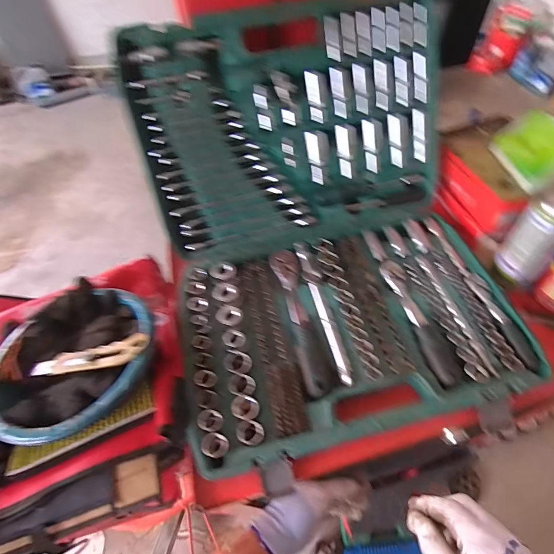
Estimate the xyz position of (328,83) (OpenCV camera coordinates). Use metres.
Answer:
(0.080, -0.292, 0.520)

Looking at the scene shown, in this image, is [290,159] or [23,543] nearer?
[23,543]

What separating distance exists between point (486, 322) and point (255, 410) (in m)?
0.331

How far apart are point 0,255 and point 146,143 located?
2.341 m

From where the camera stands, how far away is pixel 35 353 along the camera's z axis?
0.466 m

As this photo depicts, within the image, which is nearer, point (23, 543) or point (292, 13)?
point (23, 543)

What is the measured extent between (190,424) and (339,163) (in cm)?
44.7

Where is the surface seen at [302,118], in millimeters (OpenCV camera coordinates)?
(41, -244, 532)

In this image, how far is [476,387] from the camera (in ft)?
1.319

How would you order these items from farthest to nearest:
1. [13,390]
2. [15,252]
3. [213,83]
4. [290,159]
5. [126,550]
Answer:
[15,252] > [126,550] > [290,159] > [213,83] > [13,390]

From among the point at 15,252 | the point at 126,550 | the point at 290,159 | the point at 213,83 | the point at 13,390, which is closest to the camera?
the point at 13,390

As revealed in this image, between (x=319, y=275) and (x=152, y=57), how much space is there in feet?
1.244

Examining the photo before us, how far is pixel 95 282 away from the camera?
55.7 cm

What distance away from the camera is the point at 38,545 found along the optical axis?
1.296 ft

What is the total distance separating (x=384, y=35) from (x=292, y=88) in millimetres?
157

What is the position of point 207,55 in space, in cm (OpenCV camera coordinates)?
(-9.4, -30.4, 48.4)

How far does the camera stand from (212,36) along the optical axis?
476 mm

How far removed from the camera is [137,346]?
0.426m

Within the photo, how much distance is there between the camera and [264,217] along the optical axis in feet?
1.887

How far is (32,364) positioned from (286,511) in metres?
0.386

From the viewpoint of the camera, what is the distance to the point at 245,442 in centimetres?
39.2

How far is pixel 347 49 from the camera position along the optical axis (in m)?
0.506

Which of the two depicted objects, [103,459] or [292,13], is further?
[292,13]
